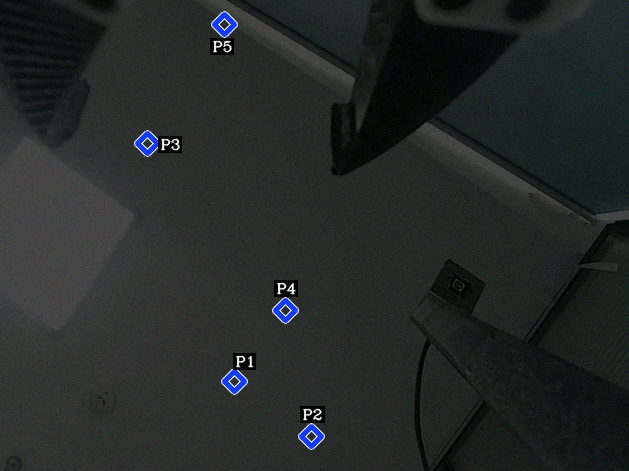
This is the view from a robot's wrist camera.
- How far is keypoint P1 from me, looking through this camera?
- 88.6 cm
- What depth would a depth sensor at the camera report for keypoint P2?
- 87.6 cm
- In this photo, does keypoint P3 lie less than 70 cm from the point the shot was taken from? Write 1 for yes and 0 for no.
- 0
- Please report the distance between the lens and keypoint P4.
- 89.4 cm
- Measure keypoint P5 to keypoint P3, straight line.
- 30.1 cm
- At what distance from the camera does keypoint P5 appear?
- 94.2 cm
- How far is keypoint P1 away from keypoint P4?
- 17.3 cm
